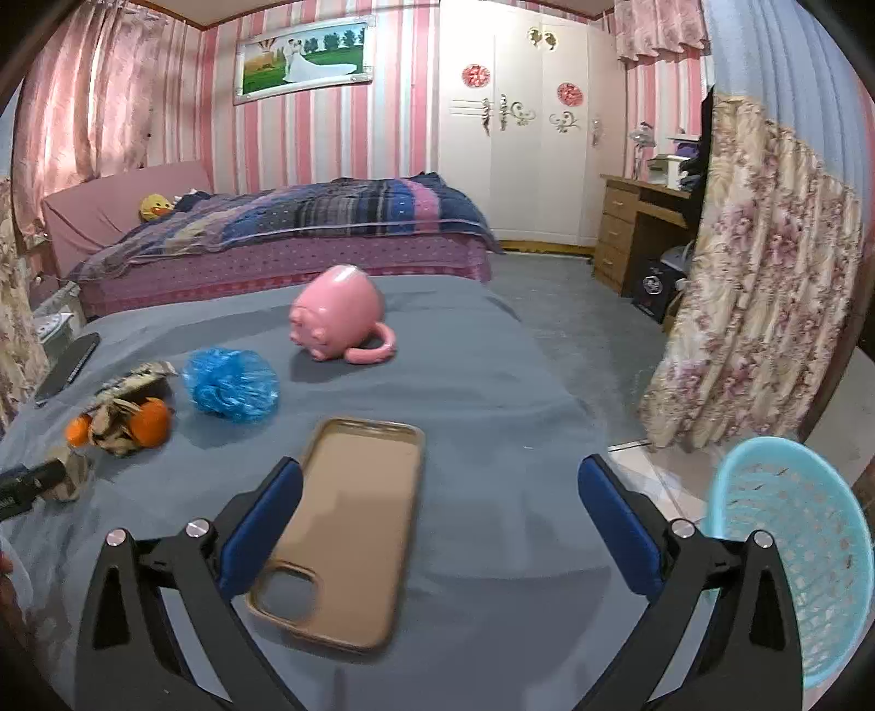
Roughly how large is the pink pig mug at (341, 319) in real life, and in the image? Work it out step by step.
Physical size ~ 8.8 cm
Endpoints: (339, 265), (343, 359)
Size in the image = sqrt((343 - 339)**2 + (359 - 265)**2) = 94 px
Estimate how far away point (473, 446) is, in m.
0.219
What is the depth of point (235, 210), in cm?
131.9
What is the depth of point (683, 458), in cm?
78.5
